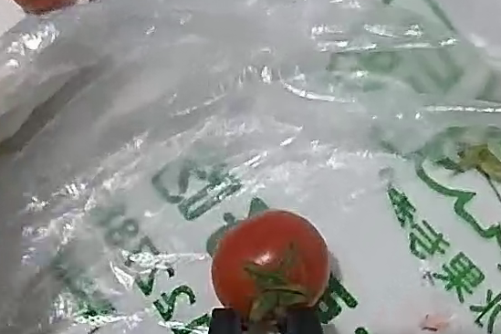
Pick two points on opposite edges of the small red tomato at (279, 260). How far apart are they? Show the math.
Real span: about 2.8 cm
Edges: (214, 289), (324, 242)
Span in the image = sqrt((324 - 214)^2 + (289 - 242)^2) = 120 px
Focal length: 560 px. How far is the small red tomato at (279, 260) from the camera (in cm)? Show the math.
Depth = focal length * real span / span in the image = 560 * 2.8 / 120 = 13.1 cm
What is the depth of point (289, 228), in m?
0.128
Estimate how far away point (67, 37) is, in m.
0.124
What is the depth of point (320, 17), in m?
0.156
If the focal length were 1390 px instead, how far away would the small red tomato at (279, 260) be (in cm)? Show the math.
Depth = focal length * real span / span in the image = 1390 * 2.8 / 120 = 32.4 cm
